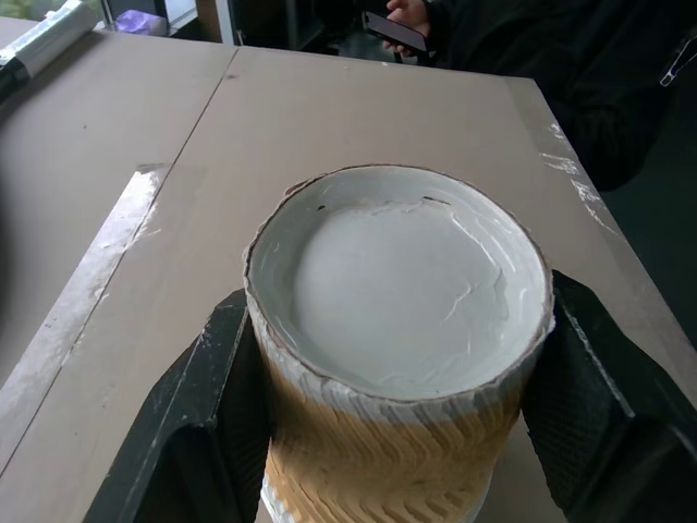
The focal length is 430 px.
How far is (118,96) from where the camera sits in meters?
0.442

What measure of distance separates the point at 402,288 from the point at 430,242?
0.012m

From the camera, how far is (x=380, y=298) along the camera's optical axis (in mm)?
73

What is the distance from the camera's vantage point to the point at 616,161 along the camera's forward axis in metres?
0.695

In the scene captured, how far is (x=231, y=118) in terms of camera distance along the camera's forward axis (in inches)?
17.11

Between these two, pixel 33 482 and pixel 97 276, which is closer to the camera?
pixel 33 482

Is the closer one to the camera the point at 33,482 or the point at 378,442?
the point at 378,442

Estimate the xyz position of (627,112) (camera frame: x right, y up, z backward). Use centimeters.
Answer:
(43.8, 23.7, -66.7)

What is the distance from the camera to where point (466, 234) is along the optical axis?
82mm

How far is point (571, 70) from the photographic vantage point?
2.322ft

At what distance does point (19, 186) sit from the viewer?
32.7 cm

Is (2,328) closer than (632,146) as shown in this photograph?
Yes

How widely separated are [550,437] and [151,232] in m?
0.304

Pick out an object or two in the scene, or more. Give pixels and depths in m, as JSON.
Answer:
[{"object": "phone", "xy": [394, 29], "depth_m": 0.909}]

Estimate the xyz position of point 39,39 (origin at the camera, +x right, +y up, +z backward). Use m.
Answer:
(-0.333, 0.241, -0.456)

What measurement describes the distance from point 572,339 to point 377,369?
0.106ft

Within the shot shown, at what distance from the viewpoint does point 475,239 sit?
81 mm

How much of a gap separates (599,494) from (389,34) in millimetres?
998
